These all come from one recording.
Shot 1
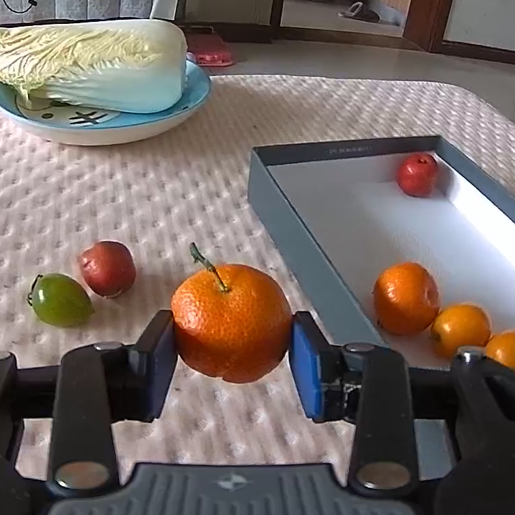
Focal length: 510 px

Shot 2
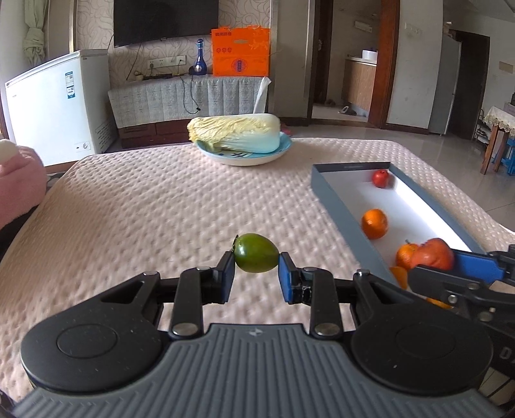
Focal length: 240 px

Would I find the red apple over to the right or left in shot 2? right
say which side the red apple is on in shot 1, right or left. left
